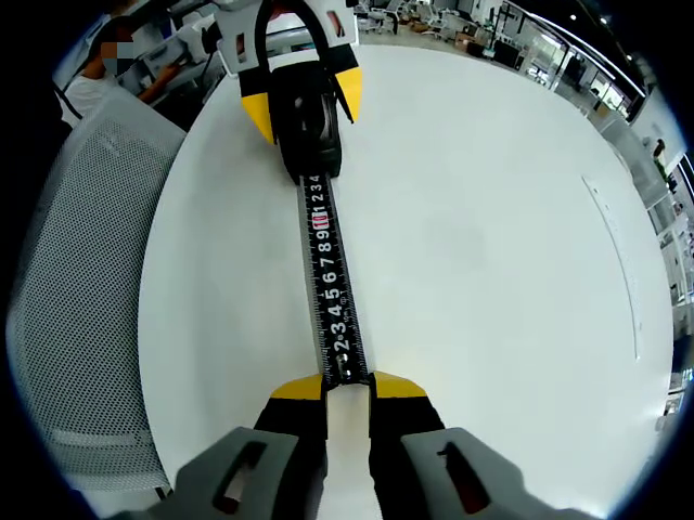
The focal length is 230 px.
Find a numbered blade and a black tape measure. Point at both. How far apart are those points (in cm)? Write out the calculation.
Numbered blade: pixel (336, 324), depth ~ 12.0 cm
Black tape measure: pixel (301, 92), depth ~ 11.5 cm
Difference in the image plane ~ 14.6 cm
Depth difference = 12.0 - 11.5 = 0.5 cm
Distance = sqrt(difference in the image plane**2 + depth difference**2) = sqrt(14.6**2 + 0.5**2) = 14.6 cm
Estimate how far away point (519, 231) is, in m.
0.16
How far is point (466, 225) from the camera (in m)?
0.16
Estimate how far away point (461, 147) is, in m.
0.19
